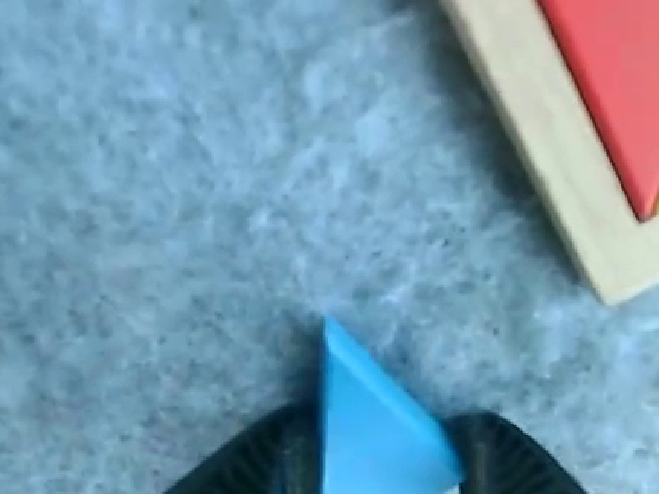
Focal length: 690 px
Give me the range from the camera to the light blue triangle @ x=368, y=450.
Options: 2.3 in | 4.1 in
=> 4.1 in
From where this photo was taken, how far away is the spot at x=296, y=170?
Options: 0.5 in | 4.0 in | 1.0 in | 2.0 in
=> 4.0 in
camera to the tray @ x=560, y=180 distance pls
Options: 1.8 in | 7.3 in | 3.6 in | 0.9 in
=> 3.6 in
